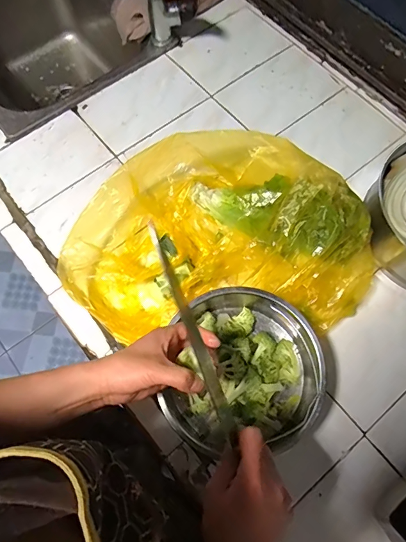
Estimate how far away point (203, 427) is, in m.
0.495
